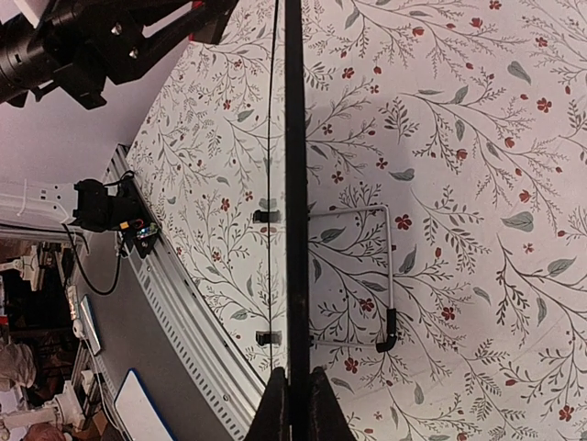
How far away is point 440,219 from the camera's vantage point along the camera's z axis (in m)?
0.290

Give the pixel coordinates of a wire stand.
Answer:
(390, 276)

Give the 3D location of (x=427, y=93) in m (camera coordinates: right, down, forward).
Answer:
(0.146, -0.138, 0.305)

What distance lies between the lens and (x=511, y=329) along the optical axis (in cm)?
23.8

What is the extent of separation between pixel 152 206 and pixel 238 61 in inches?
12.15

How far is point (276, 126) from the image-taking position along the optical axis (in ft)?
1.355

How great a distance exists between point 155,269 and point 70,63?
18.43 inches

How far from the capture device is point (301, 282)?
0.262 ft

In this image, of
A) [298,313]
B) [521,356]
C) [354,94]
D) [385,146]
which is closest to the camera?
[298,313]

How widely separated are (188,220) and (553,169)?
50.2cm

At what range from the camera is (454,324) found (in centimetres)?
27.0

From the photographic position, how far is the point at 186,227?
1.614 ft

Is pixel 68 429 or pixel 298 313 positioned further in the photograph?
pixel 68 429

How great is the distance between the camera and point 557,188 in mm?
226

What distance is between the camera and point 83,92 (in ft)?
0.461

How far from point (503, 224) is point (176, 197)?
0.484 metres

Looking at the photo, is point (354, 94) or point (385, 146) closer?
point (385, 146)

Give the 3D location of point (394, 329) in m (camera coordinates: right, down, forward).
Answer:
(0.103, 0.114, 0.300)
